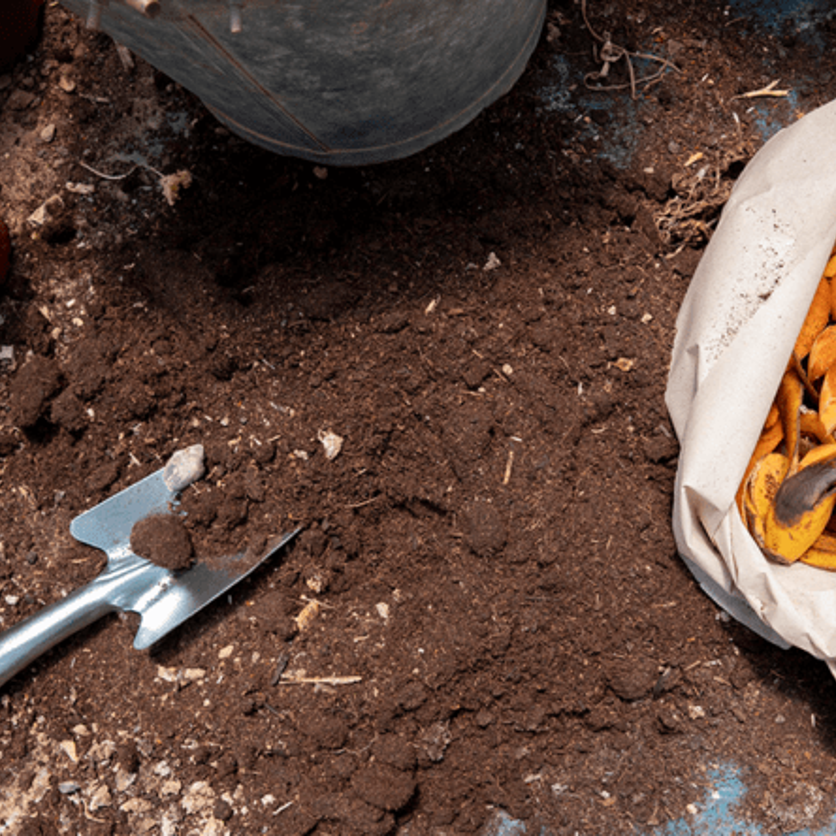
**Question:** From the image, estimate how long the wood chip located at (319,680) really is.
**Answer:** 1.9 in

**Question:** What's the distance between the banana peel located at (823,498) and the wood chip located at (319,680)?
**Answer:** 12.9 in

